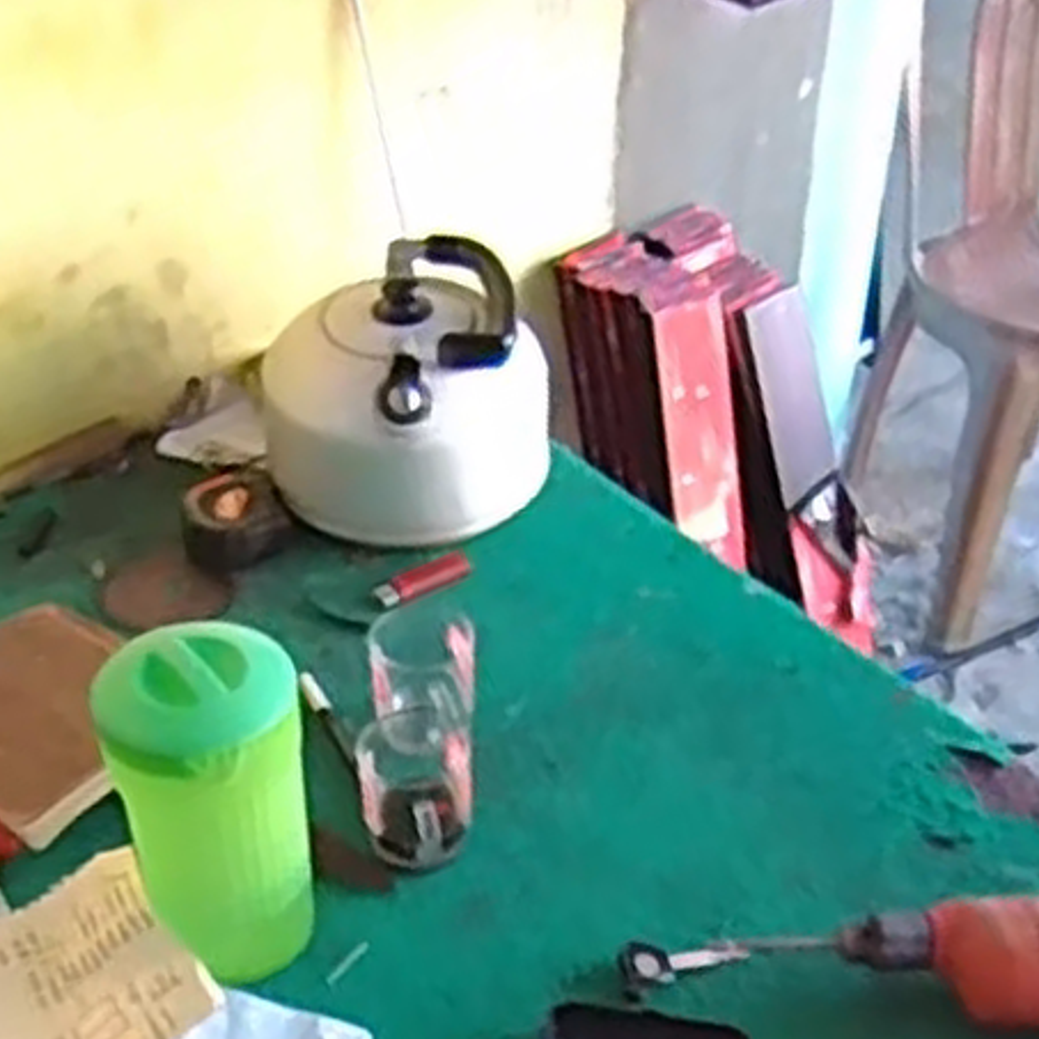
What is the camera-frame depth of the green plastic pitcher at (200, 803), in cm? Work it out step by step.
Opposite edges: (187, 621), (225, 986)
True span across the line of sight ≈ 20.8 cm
Span in pixels = √((225 − 187)² + (986 − 621)²) = 367 px
Focal length ≈ 1620 px
Distance from the camera = focal length × true span ÷ span in pixels = 1620 × 20.8 ÷ 367 = 91.8 cm
